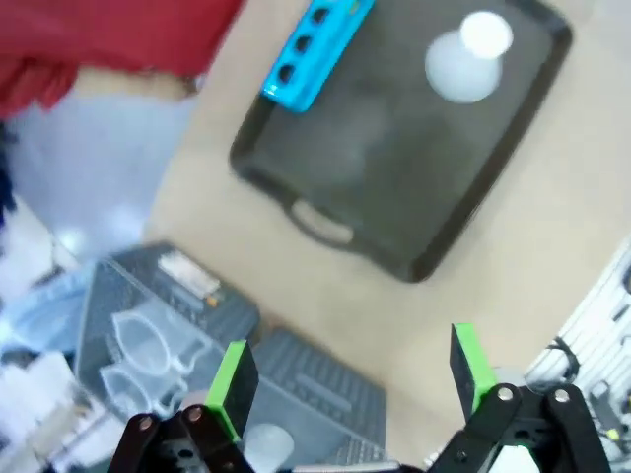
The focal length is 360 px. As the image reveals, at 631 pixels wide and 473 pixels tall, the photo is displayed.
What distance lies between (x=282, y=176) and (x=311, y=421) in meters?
0.39

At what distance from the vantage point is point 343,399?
16.71 inches

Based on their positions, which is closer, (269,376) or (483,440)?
(483,440)

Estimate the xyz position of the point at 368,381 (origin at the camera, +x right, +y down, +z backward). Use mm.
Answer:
(72, 202, -489)

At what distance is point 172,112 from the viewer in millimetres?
1455

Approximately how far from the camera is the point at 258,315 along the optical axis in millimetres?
500

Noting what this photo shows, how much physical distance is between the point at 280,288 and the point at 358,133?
0.760 ft

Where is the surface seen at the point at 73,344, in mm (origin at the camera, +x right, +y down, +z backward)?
(-1032, 431, -1219)

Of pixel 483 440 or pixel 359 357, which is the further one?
pixel 359 357

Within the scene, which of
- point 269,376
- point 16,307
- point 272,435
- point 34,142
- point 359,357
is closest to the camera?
point 269,376

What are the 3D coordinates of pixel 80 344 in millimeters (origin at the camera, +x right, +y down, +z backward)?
(-377, 162, -463)

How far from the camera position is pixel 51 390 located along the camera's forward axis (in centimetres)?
232.8

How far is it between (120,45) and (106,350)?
49.8cm

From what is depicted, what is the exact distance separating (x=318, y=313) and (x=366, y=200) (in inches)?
6.70

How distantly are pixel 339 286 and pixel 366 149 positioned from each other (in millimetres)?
180

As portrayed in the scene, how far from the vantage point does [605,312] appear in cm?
50.4

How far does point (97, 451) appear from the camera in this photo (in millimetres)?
2154

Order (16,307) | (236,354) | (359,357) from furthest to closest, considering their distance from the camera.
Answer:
1. (16,307)
2. (359,357)
3. (236,354)

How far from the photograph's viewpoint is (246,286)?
1.651 feet

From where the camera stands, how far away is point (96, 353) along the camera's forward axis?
51.3cm

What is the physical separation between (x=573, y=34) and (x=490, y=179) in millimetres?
213

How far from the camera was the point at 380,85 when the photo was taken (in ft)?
1.26

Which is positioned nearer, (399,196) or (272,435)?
(399,196)
